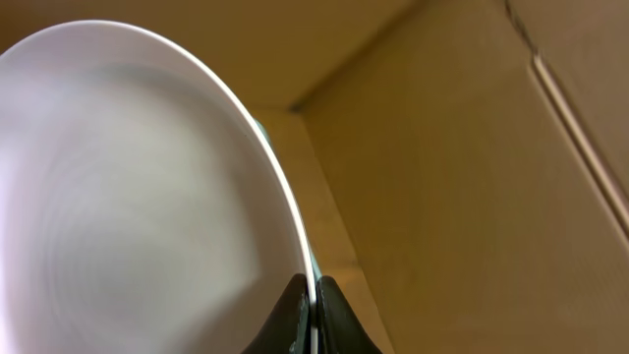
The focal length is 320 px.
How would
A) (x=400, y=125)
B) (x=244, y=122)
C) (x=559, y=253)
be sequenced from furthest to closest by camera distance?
(x=400, y=125) → (x=559, y=253) → (x=244, y=122)

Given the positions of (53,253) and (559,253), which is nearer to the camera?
(53,253)

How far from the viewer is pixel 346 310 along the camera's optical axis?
0.070 metres

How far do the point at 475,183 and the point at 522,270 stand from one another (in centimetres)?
15.1

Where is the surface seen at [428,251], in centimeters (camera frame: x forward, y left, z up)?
(58.3, -21.3, -13.9)

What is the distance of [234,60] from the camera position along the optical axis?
514 mm

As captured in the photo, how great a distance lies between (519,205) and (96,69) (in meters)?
0.558

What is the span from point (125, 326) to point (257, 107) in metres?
0.592

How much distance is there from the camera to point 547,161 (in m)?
0.466

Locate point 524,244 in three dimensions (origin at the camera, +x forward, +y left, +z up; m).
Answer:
(0.490, -0.330, -0.107)

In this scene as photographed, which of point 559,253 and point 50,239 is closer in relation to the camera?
point 50,239

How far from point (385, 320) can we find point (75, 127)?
653 millimetres

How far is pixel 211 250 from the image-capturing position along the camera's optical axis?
0.105 metres

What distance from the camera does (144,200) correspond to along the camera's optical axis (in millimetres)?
109

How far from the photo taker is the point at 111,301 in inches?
4.41

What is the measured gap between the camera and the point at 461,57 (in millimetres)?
534

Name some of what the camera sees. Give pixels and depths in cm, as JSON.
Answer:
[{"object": "pink plate", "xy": [128, 197], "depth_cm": 11.0}]

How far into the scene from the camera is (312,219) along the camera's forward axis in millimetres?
633
